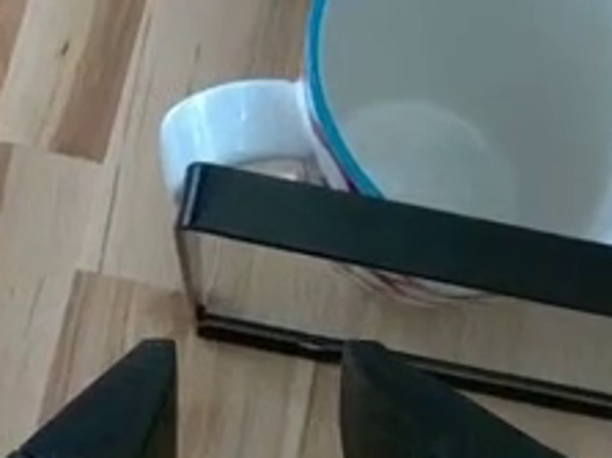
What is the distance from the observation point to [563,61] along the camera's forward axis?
0.737 ft

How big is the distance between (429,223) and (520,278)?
15 mm

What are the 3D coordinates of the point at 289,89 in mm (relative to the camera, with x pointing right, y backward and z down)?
(-4, -182, -28)

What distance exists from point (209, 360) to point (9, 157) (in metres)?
0.104

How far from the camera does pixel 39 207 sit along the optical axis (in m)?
0.311

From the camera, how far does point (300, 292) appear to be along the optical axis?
0.269 m

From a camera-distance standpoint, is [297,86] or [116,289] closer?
[297,86]

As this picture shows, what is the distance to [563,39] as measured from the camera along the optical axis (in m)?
0.219

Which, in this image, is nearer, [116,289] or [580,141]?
[580,141]

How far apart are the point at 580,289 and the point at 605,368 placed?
0.150 m

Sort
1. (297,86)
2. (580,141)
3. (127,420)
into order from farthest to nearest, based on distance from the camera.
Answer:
(580,141)
(297,86)
(127,420)

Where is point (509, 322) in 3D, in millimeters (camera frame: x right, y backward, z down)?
(59, -273, 28)

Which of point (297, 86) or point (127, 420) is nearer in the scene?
point (127, 420)

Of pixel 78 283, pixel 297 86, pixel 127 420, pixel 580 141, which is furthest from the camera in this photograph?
pixel 78 283

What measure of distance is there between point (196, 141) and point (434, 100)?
0.344 ft

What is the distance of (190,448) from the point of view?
0.296 meters

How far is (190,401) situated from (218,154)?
0.472ft

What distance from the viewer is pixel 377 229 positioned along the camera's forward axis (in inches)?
5.25

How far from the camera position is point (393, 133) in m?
0.265

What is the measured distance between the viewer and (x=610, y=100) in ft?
0.717

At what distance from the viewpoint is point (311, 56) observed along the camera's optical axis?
17.2cm

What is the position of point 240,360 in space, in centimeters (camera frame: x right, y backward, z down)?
(-2.3, -30.5, 4.5)

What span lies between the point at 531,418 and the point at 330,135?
0.579 feet
